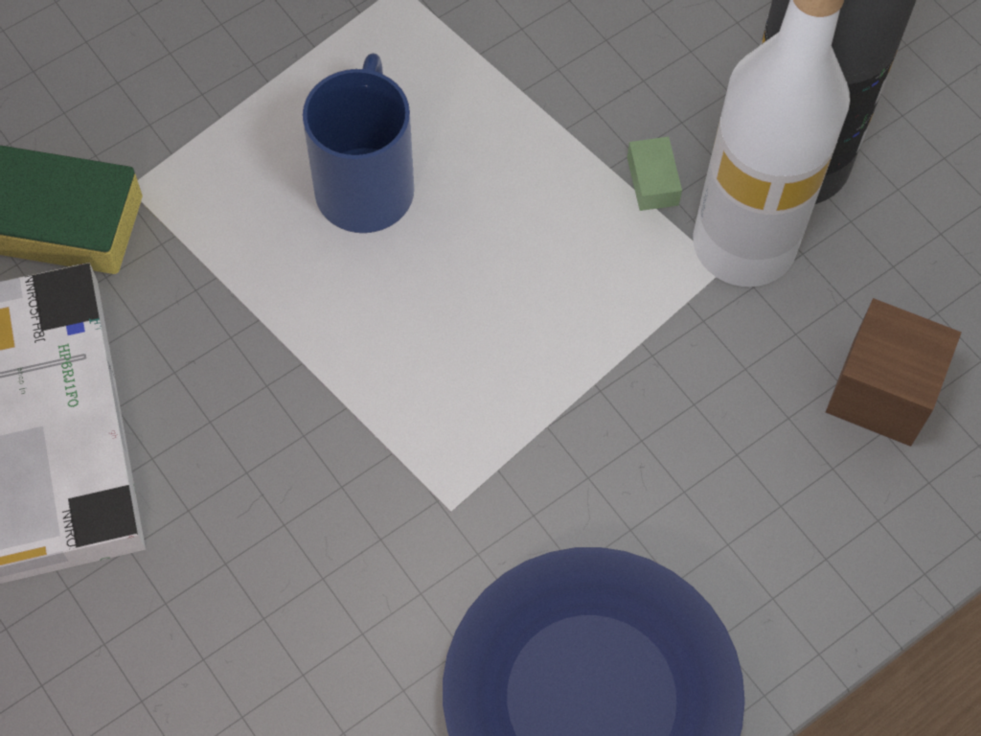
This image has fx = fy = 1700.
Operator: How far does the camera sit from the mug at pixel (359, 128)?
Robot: Its depth is about 1235 mm.
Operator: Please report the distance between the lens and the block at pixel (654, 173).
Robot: 1232 mm from the camera.
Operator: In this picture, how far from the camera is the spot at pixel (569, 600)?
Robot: The camera is 1110 mm from the spot at pixel (569, 600).
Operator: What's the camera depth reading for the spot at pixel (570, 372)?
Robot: Maybe 1187 mm.
